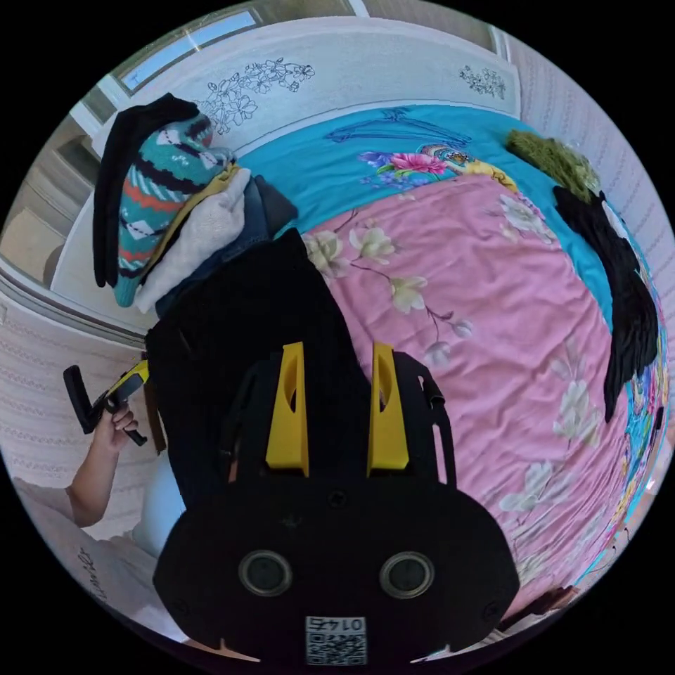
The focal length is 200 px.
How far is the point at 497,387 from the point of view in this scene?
0.186 metres

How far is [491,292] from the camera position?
214mm

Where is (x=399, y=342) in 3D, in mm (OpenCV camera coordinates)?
(74, -4, 230)

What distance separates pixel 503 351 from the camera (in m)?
0.193

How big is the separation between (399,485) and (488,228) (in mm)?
385

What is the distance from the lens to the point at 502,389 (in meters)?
0.184

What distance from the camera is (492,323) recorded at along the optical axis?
8.00 inches

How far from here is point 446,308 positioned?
226 mm

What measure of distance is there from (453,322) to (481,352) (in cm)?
5.1

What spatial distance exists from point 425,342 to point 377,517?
0.693 feet

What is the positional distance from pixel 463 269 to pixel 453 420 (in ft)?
0.655

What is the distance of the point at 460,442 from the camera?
0.603 feet

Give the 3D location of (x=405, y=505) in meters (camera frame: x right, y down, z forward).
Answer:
(0.018, 0.044, 0.042)

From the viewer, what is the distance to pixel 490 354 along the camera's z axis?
0.198 meters

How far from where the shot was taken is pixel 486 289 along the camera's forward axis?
0.217 m

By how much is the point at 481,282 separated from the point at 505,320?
62mm

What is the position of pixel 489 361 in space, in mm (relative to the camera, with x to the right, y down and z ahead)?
(183, 20, 197)
